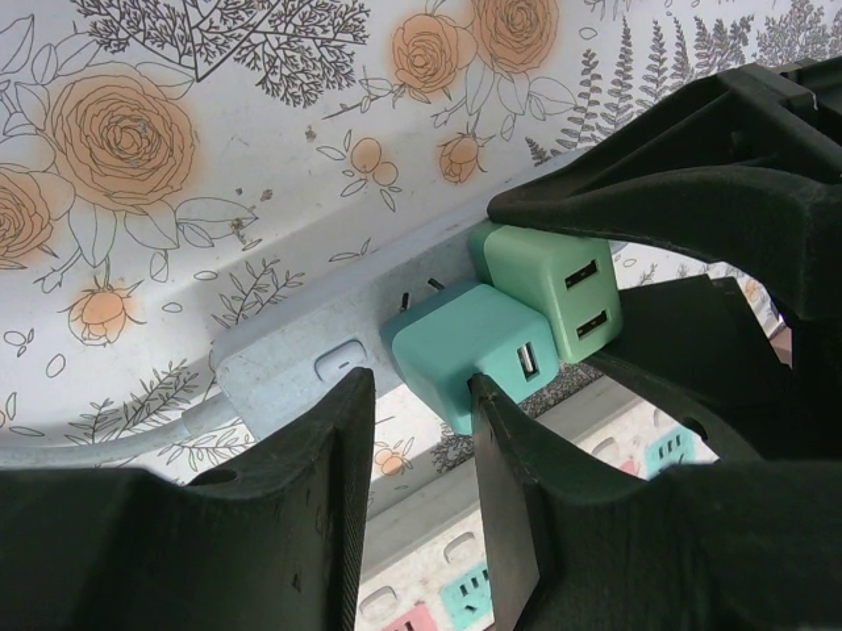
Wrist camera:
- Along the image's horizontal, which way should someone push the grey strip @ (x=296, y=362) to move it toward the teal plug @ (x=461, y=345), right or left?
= right
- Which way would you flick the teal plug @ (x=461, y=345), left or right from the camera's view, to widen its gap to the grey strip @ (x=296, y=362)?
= right
